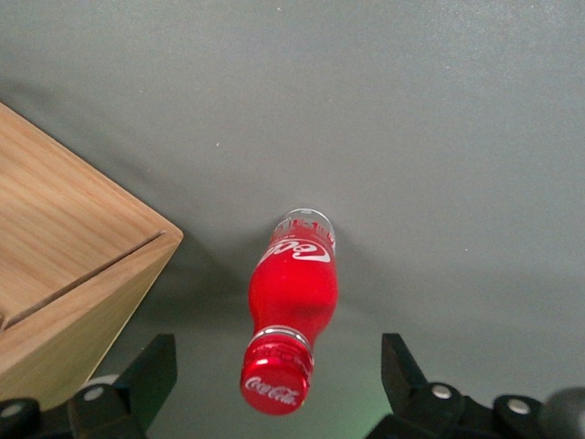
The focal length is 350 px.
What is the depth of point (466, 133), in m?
0.277
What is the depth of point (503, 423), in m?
0.086
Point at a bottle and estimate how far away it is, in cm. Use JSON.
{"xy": [293, 283], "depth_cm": 18.1}
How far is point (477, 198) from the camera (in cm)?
29.0
